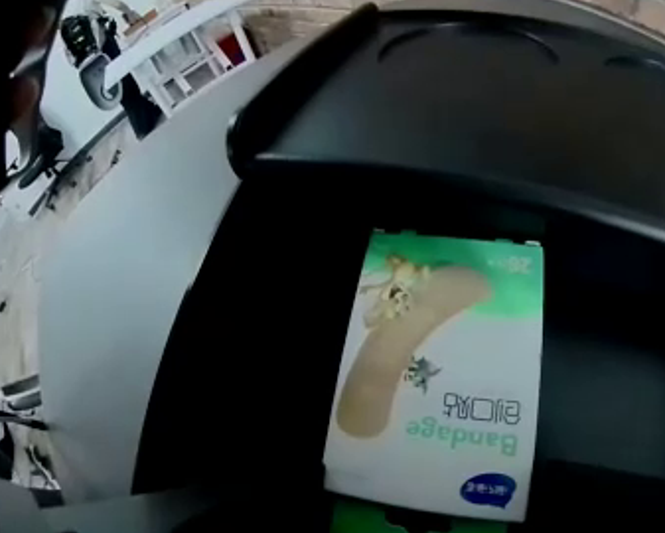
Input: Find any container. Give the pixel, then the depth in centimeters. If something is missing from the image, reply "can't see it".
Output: 598,151, 6.8 centimetres
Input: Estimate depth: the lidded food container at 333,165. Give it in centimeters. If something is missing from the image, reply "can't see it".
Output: can't see it
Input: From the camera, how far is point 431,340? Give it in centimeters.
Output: 8.3
